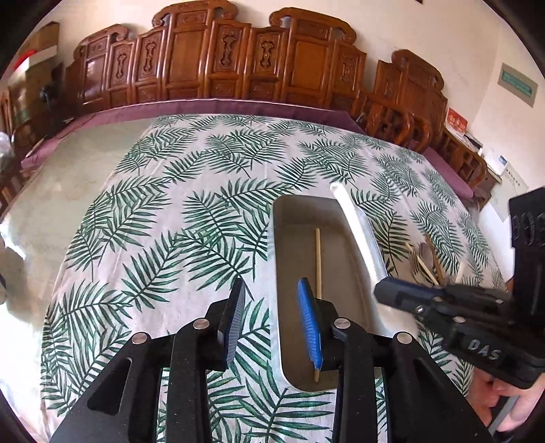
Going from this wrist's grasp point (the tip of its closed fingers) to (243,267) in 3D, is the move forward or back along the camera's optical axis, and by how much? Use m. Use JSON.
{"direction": "forward", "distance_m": 0.109}

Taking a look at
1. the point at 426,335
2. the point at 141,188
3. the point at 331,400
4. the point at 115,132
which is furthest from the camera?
the point at 115,132

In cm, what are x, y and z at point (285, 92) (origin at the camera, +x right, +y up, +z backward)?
(7.7, 80.1, -100.8)

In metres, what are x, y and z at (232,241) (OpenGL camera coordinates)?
(-0.050, -0.012, -0.261)

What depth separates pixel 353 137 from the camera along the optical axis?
56.5cm

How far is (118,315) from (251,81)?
4.016 ft

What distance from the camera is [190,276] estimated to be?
221 mm

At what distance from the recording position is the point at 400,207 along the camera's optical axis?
37.1cm

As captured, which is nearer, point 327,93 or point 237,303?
point 237,303

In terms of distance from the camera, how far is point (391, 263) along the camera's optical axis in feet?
0.908

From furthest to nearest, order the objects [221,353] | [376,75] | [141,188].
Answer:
1. [376,75]
2. [141,188]
3. [221,353]

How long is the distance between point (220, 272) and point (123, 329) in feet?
0.439

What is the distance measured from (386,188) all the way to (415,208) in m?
0.083

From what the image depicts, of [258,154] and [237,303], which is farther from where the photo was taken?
[258,154]

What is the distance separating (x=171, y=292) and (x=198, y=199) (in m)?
0.149

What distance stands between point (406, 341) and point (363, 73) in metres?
1.435

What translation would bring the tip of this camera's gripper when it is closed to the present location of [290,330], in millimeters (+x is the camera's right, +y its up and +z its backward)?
(19, -66, -68)

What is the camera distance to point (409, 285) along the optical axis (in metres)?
0.123

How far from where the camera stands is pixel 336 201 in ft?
0.855

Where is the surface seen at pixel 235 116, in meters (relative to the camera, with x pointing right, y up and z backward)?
(-0.105, 0.326, -0.524)

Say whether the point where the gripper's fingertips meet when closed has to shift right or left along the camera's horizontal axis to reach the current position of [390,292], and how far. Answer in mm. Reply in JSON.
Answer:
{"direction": "right", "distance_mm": 85}

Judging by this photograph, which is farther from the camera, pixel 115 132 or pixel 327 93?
pixel 327 93

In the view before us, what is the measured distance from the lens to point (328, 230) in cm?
29.1

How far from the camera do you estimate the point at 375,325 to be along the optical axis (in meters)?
0.203

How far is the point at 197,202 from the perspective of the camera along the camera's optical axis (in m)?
0.294

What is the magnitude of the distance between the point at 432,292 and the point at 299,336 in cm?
13.7

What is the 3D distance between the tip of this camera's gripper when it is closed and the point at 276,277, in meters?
0.045
